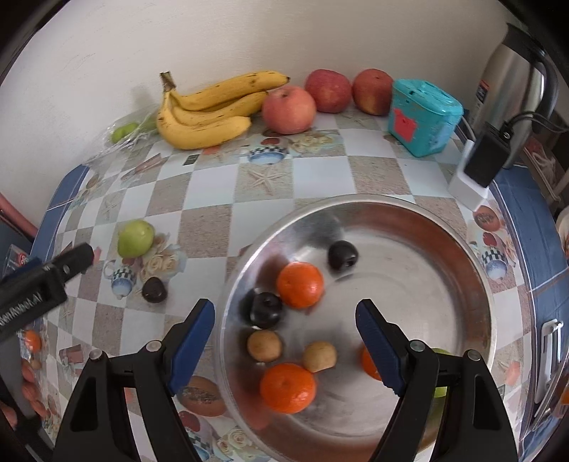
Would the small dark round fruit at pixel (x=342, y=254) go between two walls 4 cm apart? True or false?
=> True.
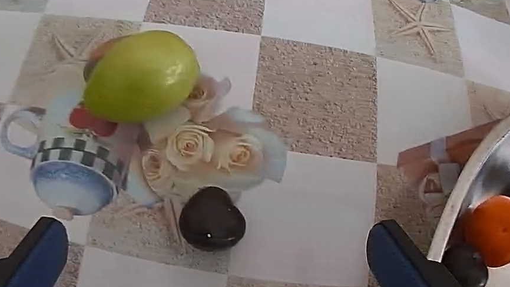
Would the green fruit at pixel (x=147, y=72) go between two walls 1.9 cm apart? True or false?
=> False.
